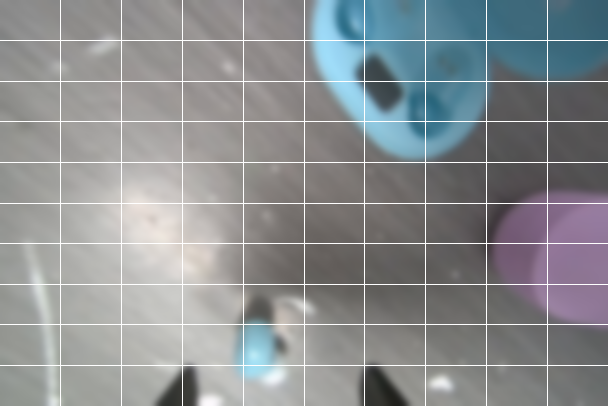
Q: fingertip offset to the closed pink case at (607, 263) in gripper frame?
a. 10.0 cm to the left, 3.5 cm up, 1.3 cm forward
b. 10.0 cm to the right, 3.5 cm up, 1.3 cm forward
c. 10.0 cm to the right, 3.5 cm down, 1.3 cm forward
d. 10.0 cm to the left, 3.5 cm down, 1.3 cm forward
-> b
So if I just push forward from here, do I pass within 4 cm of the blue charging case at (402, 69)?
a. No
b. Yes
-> a
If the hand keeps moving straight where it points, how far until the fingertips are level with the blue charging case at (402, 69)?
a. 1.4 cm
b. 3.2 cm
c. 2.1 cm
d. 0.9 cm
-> b
